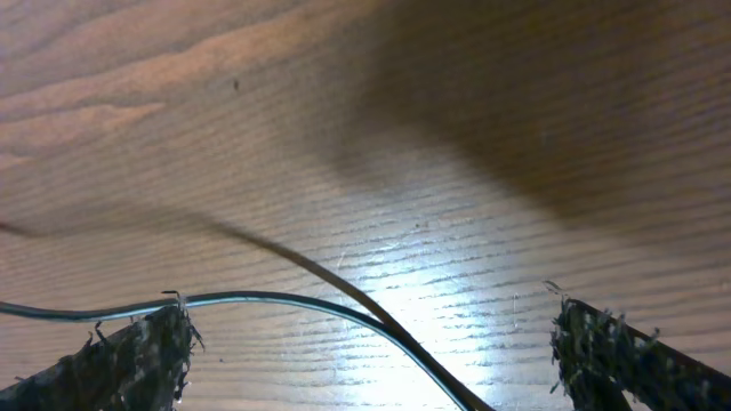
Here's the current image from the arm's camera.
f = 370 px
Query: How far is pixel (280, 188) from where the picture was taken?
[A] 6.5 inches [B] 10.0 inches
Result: [A] 6.5 inches
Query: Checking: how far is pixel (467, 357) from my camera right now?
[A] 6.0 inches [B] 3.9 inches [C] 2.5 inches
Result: [A] 6.0 inches
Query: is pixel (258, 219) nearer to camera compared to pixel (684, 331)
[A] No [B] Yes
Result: [A] No
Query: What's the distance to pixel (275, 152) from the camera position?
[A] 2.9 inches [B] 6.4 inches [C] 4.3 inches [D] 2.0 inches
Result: [B] 6.4 inches
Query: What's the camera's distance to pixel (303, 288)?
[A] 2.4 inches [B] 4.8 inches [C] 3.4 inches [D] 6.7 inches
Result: [D] 6.7 inches
